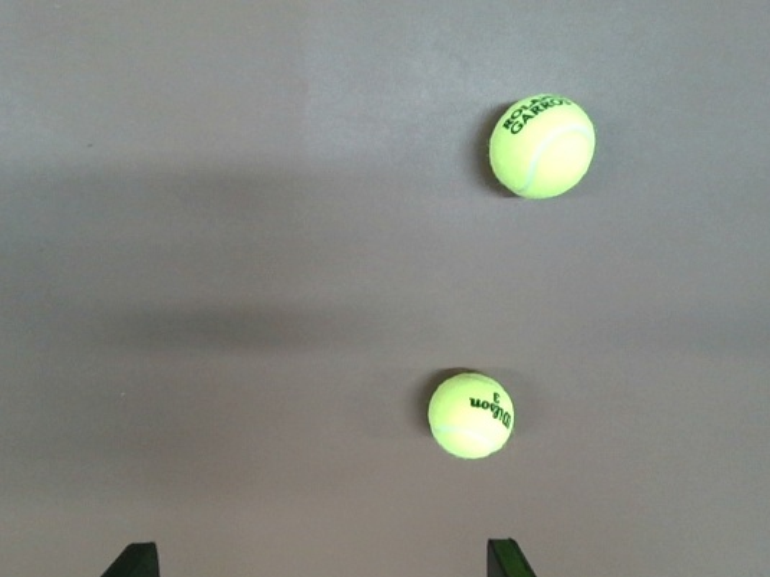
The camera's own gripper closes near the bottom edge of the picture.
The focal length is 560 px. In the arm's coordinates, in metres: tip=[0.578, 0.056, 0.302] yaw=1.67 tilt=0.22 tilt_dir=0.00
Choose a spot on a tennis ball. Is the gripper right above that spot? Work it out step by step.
Tennis ball: at (540, 147)
Going straight down, the gripper lands at: (350, 296)
Error right in the picture ~ 0.125 m
Error up in the picture ~ 0.112 m
Picture right, in the arm's axes = (cos(yaw), sin(yaw)) = (cos(1.67), sin(1.67)) = (-0.099, 0.995)
Picture up, in the arm's axes = (-sin(yaw), cos(yaw)) = (-0.995, -0.099)
Move = error right * picture right + error up * picture up = 0.125 * (-0.099, 0.995) + 0.112 * (-0.995, -0.099) = (-0.124, 0.113) m
Target = tip + move = (0.578, 0.056) + (-0.124, 0.113) = (0.454, 0.169) m
Distance to move = sqrt((-0.124)**2 + 0.113**2) = 0.168 m
Lined up (within 0.02 m)? 0.168 >= 0.02, so no
